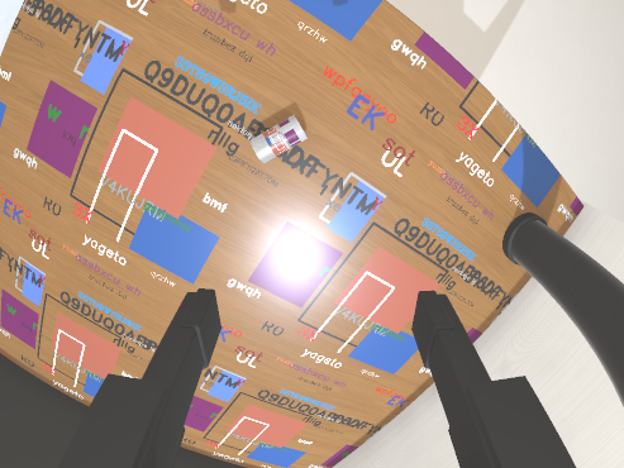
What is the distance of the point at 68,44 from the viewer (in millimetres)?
338

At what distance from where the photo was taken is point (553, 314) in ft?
1.574

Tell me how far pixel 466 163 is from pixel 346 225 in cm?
19.3

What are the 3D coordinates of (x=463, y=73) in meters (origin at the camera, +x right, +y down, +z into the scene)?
(0.200, -0.214, 0.401)

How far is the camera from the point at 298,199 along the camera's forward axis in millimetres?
455

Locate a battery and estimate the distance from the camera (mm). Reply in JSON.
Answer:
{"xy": [279, 139], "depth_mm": 390}

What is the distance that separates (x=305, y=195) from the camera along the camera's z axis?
0.454 meters

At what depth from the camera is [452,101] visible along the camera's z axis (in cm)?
41.6

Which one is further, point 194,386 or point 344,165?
point 344,165

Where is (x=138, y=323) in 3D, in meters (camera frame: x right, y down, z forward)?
(-0.286, 0.145, 0.514)

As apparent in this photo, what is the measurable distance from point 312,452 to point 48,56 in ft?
2.941

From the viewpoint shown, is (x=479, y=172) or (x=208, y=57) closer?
(x=208, y=57)

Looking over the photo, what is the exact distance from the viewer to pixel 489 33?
1.007 m

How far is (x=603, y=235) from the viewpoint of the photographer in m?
0.450

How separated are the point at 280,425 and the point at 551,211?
0.659 metres

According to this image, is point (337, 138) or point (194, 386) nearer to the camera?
point (194, 386)

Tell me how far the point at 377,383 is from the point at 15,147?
73.8 cm

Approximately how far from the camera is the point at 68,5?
0.315 meters
